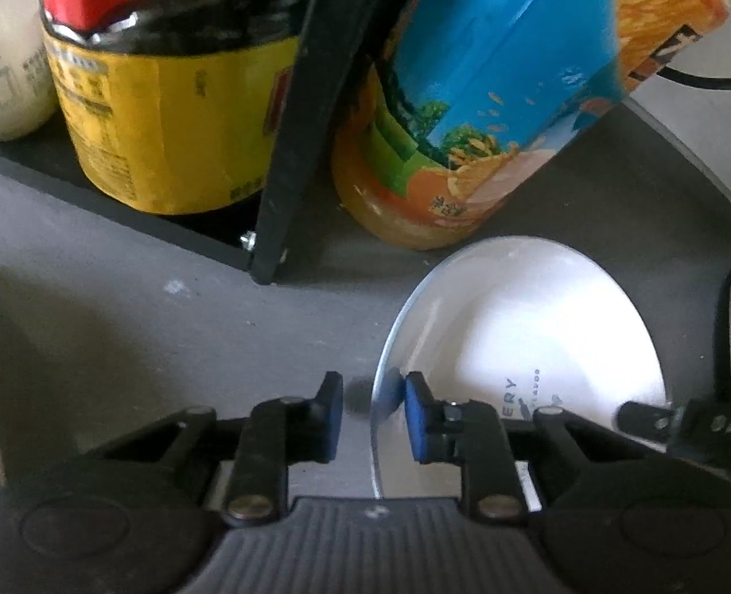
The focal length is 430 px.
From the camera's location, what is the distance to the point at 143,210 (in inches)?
5.53

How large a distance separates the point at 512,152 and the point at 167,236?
0.437ft

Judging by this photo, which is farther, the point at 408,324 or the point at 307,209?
the point at 307,209

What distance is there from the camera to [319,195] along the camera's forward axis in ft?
0.651

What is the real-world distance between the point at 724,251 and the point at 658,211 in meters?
0.126

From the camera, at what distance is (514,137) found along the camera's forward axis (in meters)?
0.118

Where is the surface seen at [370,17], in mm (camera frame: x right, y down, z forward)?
(1, -47, 61)

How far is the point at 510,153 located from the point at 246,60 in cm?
8.4

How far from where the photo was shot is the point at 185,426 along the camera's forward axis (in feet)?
0.287

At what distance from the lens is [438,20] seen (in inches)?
3.91

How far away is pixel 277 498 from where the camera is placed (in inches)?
2.53

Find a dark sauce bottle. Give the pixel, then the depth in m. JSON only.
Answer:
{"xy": [163, 70], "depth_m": 0.084}

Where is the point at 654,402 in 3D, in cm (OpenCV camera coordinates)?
(15.2, 5.7, 18.3)

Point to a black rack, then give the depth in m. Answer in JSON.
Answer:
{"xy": [290, 128], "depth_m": 0.089}

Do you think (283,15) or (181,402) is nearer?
(283,15)

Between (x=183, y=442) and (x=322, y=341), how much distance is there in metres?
0.102

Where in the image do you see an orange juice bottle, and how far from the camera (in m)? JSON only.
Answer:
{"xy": [496, 88], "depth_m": 0.103}

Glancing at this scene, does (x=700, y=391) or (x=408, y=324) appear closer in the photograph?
(x=408, y=324)

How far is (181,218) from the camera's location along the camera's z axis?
148 mm

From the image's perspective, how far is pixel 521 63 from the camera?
3.66 inches
